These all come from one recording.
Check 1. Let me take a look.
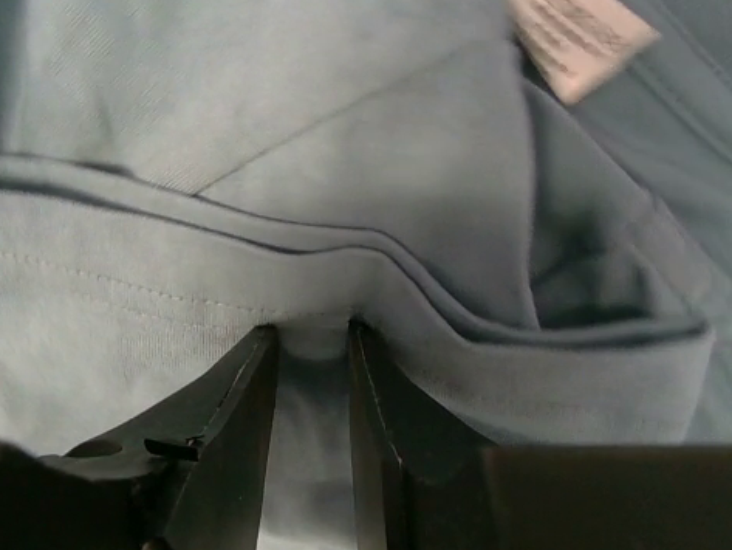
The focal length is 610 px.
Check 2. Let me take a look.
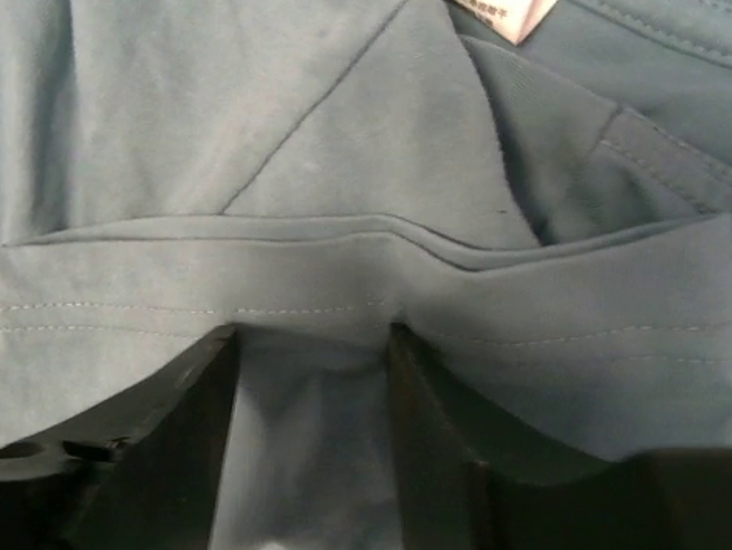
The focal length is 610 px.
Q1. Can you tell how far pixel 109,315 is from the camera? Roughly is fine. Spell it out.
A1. Sixteen centimetres.

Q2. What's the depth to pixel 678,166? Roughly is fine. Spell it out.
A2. Twelve centimetres.

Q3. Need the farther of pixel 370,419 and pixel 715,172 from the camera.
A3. Pixel 370,419.

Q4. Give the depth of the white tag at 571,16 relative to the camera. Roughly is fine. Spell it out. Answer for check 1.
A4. Eleven centimetres.

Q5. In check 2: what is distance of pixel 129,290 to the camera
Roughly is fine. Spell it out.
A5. Sixteen centimetres.

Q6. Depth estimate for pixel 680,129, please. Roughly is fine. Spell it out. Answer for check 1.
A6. Eleven centimetres.

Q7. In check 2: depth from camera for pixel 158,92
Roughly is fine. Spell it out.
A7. Fifteen centimetres.

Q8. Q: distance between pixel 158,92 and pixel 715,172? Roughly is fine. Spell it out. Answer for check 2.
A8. Thirteen centimetres.

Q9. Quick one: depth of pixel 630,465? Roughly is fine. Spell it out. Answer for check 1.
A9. Three centimetres.

